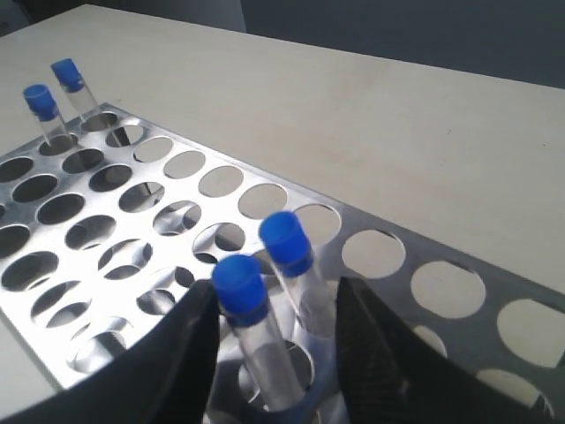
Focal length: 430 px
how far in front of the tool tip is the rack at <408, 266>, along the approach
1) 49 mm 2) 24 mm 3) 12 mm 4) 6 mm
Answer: 2
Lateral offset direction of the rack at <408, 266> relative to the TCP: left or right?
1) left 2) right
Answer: 2
